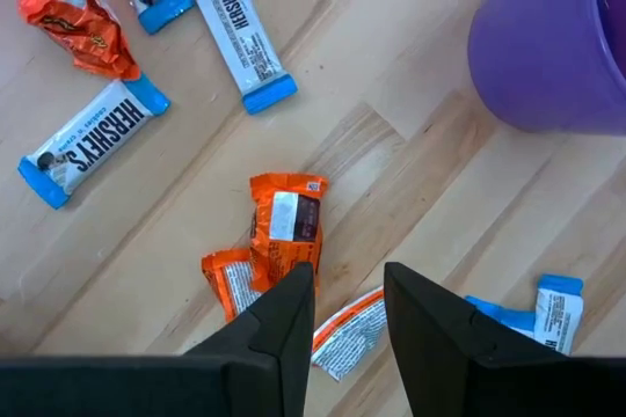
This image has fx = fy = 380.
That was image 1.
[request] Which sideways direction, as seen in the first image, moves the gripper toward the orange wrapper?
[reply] Left
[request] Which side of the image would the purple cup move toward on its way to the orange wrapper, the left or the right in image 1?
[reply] Left
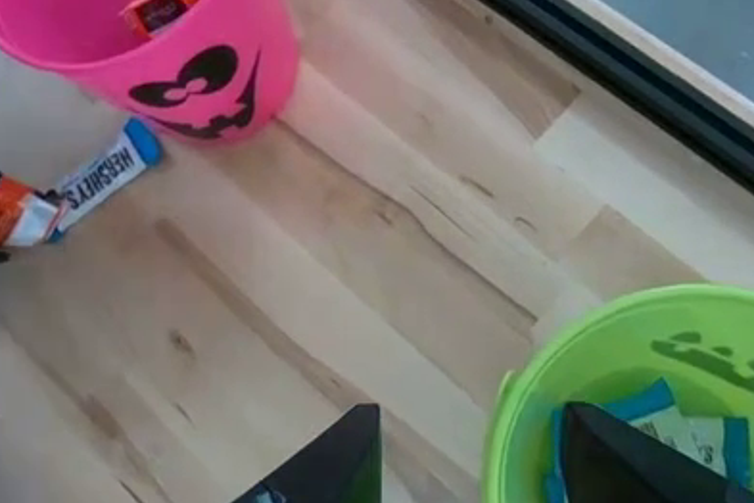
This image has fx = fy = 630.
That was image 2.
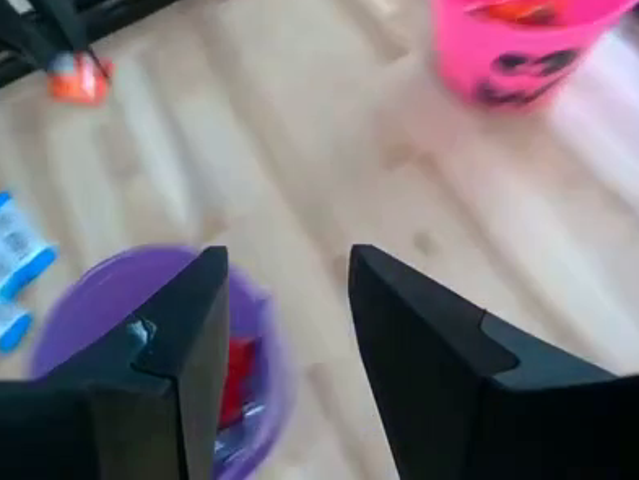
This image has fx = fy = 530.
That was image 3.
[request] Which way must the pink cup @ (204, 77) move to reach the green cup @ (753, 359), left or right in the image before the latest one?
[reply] Right
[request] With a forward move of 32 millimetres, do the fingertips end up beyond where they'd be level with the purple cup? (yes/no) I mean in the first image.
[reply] No
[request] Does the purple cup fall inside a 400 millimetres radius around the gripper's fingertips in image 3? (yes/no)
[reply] Yes
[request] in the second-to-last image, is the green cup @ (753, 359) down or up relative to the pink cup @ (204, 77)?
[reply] Down
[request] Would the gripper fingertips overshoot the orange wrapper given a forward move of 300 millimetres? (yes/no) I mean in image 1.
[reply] Yes
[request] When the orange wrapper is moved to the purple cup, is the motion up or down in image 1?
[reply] Up
